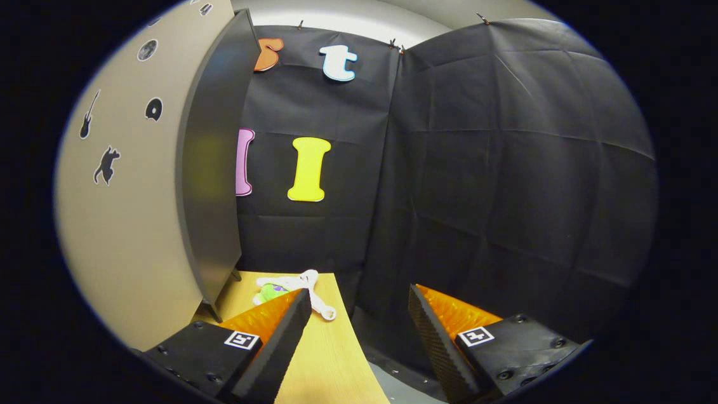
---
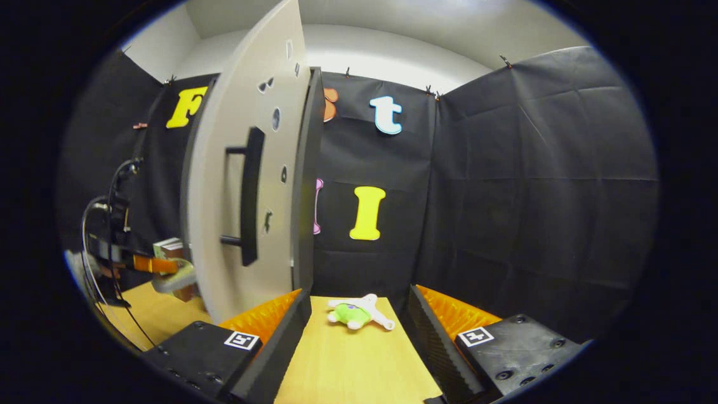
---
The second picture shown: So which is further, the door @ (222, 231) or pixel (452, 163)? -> pixel (452, 163)
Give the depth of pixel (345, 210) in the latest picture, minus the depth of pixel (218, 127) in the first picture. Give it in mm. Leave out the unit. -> 630
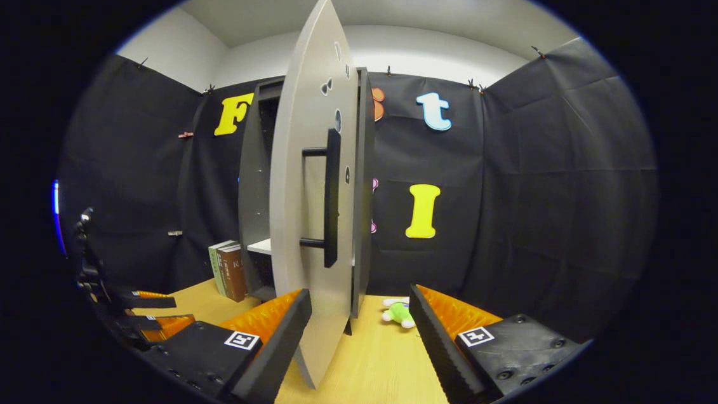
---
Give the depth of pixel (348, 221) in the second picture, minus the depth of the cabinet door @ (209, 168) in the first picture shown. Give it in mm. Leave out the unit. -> 644
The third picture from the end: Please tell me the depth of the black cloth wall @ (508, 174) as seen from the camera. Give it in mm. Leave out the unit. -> 462
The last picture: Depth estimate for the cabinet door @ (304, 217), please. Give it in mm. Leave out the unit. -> 198
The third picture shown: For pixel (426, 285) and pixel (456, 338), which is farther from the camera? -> pixel (426, 285)
